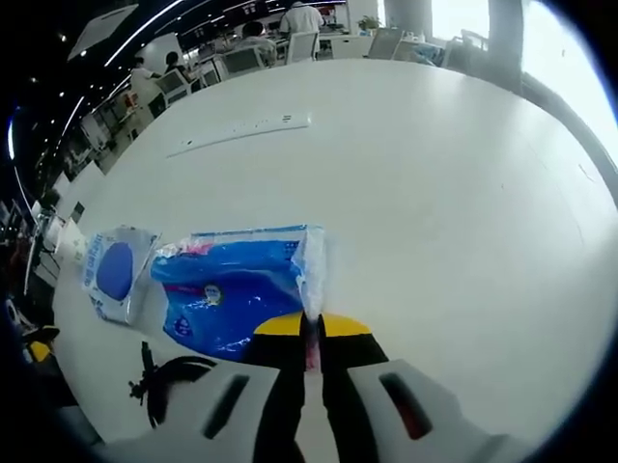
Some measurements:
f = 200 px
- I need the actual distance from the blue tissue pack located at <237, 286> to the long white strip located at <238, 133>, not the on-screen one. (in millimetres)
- roughly 263 millimeters
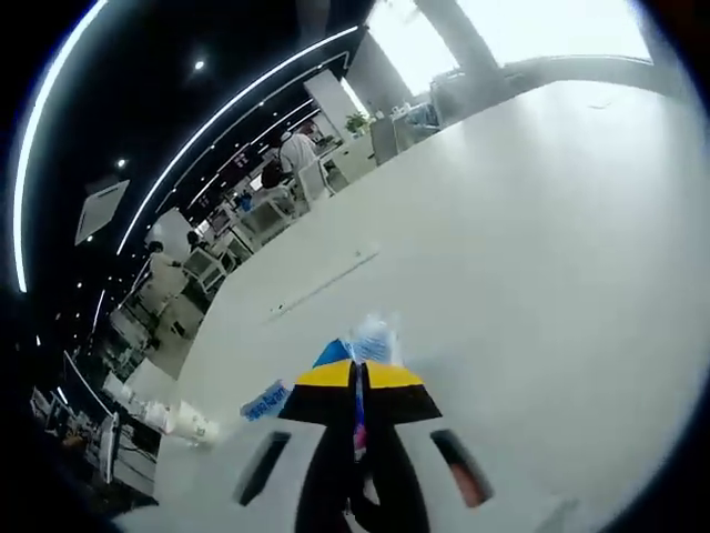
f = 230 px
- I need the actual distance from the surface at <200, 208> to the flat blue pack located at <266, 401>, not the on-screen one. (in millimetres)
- roughly 3729 millimeters
